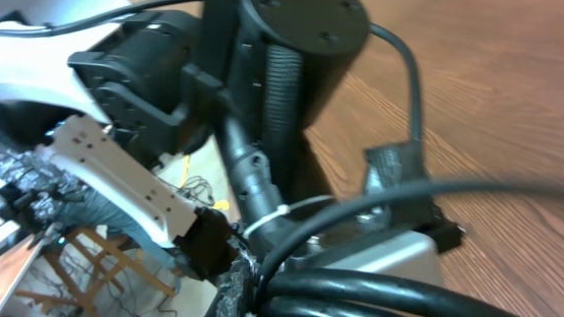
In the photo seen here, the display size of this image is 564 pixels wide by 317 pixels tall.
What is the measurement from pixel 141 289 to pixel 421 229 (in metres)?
2.698

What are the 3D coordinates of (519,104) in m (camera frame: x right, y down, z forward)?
(0.358, -0.082, 0.495)

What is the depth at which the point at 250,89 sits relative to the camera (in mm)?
149

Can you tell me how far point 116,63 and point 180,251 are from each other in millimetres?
310

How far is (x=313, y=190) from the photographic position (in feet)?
0.579

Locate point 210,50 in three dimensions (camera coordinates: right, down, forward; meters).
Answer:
(-0.034, -0.052, 0.157)

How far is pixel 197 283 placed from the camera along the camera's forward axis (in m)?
2.107

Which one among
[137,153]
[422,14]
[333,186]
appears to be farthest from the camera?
[422,14]

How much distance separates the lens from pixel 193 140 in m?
0.209

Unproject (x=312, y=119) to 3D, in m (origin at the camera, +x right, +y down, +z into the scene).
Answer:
(0.015, -0.020, 0.166)

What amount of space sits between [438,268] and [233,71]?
0.376 feet

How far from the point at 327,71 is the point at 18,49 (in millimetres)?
254

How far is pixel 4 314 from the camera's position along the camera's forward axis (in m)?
1.289

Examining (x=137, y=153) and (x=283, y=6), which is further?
(x=137, y=153)

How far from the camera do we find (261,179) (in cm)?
17.7

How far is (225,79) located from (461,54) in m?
0.668

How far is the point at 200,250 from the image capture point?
1.445 feet

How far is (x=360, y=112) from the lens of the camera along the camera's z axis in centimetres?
73.7

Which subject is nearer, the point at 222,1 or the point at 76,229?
the point at 222,1

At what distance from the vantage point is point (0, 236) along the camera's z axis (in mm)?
1588

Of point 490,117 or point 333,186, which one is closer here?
point 490,117

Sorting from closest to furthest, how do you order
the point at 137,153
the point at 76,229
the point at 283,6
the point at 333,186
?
the point at 283,6, the point at 137,153, the point at 333,186, the point at 76,229

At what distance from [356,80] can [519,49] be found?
1.177 feet
